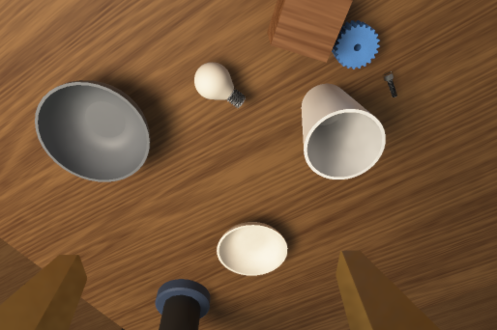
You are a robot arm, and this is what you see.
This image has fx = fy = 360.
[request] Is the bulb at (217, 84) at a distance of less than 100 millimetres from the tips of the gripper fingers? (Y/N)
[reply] N.
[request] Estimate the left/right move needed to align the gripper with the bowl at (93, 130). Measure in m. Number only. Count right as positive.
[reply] -0.162
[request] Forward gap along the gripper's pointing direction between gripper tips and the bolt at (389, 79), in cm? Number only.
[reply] 28.5
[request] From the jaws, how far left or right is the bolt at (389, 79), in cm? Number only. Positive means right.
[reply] +17.7
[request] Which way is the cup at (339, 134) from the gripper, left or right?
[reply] right
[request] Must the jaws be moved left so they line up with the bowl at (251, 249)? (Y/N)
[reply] N.
